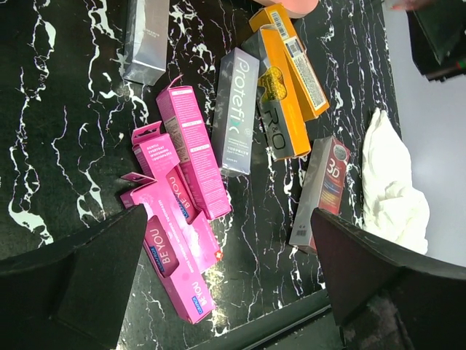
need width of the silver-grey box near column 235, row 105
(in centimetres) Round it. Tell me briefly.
The silver-grey box near column 235, row 105 measures 5 cm across.

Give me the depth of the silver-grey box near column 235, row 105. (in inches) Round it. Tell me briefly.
In camera coordinates, the silver-grey box near column 235, row 105 has a depth of 15 in.

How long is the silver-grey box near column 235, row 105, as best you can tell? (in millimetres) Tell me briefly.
The overall length of the silver-grey box near column 235, row 105 works out to 173 mm.

